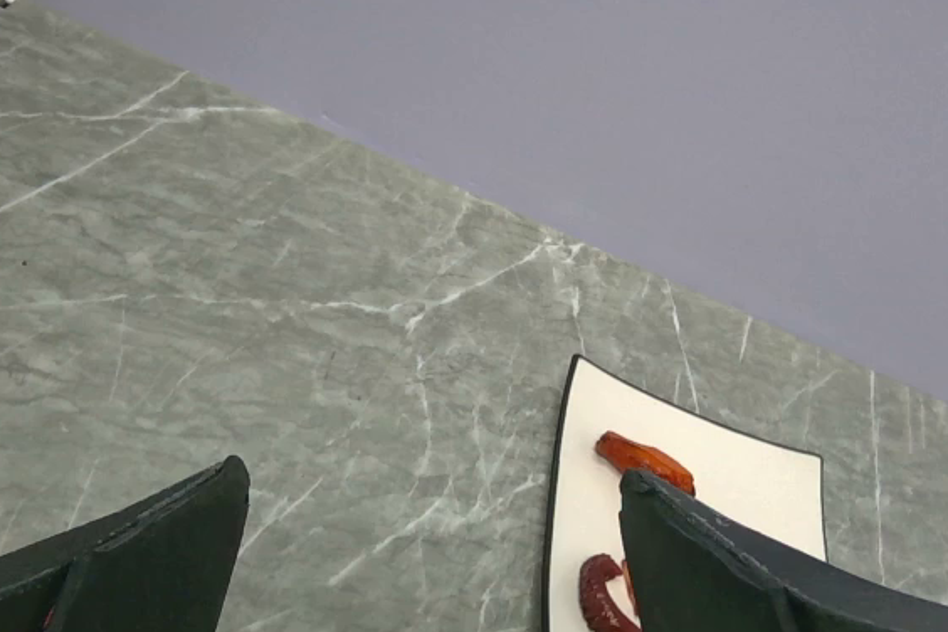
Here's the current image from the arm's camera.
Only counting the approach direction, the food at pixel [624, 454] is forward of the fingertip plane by 6.3 inches.
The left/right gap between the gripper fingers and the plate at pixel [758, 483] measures 8.5 inches right.
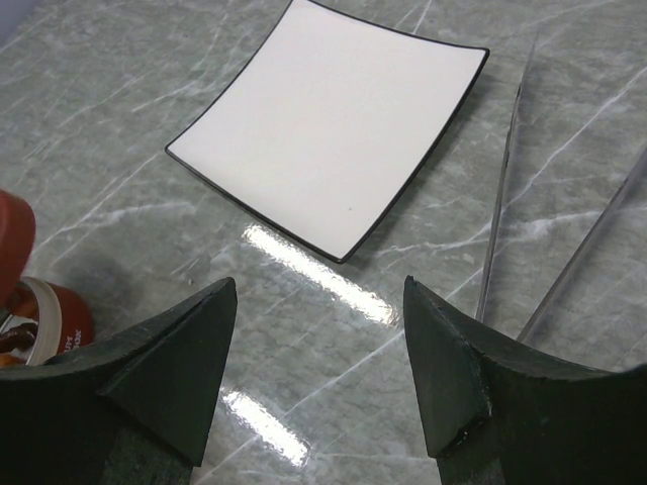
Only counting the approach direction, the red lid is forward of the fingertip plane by 4.2 inches.
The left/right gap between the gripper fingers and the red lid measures 8.5 inches left.
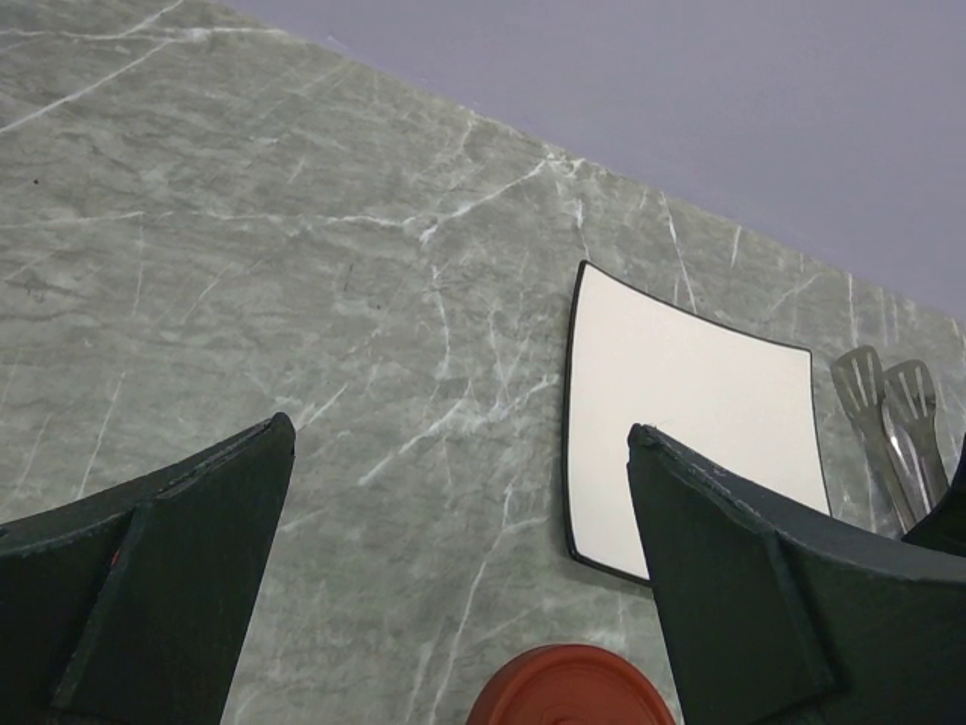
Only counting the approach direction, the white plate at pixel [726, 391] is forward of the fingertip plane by 7.1 inches.
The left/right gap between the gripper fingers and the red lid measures 1.7 inches right.
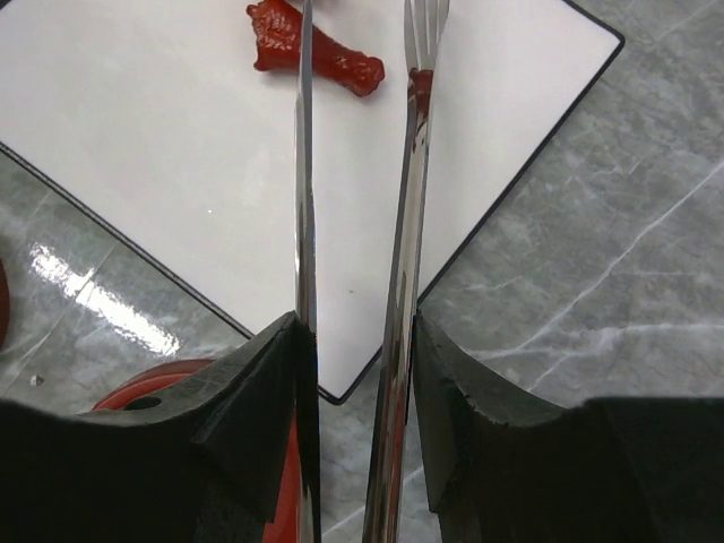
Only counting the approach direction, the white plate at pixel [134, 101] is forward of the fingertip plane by 3.8 inches.
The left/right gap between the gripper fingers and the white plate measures 3.9 inches left.
